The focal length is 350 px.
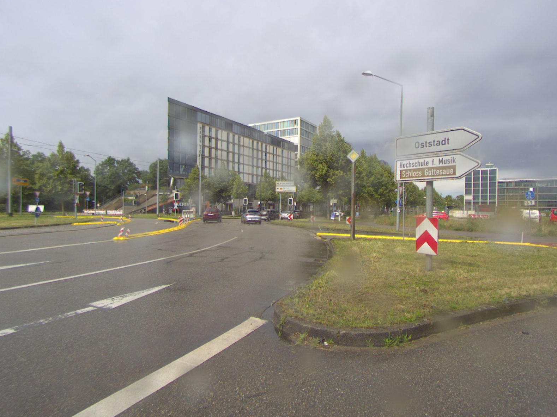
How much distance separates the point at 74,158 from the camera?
60.9 m

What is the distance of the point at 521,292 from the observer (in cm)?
562

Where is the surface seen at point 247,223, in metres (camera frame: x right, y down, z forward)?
(-3.03, 1.37, 33.96)

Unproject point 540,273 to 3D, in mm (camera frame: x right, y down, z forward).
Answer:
(5205, 1256, 7169)

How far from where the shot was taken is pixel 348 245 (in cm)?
1201

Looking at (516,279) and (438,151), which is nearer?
(516,279)

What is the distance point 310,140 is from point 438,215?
4495 centimetres

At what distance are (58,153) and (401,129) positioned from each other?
64.6 m

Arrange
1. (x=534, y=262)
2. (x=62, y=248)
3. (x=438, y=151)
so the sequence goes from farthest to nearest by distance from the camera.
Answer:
(x=62, y=248), (x=534, y=262), (x=438, y=151)

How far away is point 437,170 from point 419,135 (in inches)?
33.3

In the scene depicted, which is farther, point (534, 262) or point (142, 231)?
point (142, 231)

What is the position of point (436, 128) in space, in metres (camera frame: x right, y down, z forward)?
(3.28, -1.60, 7.42)

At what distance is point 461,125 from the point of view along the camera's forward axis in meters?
7.16

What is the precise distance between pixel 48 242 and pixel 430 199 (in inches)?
451

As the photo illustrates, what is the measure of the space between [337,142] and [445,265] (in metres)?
42.2

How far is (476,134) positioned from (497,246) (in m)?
7.27

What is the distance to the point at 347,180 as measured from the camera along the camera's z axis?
170ft

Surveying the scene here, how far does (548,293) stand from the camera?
579 centimetres

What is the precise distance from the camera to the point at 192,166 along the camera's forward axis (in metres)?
78.6

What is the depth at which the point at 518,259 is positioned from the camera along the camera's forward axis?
9.66m

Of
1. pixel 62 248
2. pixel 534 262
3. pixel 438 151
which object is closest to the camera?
pixel 438 151

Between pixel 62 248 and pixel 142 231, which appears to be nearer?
pixel 62 248

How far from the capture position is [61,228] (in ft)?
55.2
